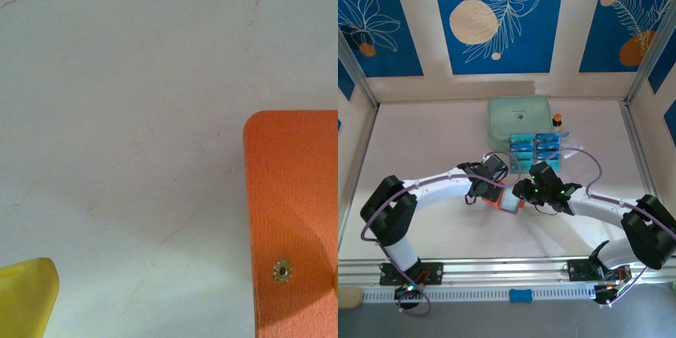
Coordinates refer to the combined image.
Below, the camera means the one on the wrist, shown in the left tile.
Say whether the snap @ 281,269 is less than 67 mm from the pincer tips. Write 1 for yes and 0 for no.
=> 1
